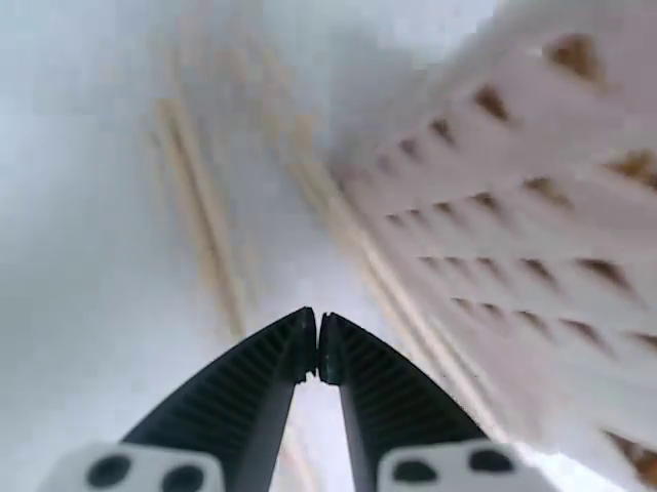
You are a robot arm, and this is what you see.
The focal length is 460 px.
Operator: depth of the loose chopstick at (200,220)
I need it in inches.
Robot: Estimated at 6.0 inches.
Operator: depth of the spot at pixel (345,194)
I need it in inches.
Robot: Estimated at 6.4 inches.
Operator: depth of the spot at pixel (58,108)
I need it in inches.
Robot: Estimated at 5.5 inches.
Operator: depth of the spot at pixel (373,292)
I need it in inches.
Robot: Estimated at 6.5 inches.
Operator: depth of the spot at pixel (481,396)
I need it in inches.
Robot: Estimated at 6.8 inches.
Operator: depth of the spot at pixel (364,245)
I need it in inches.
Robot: Estimated at 6.5 inches.
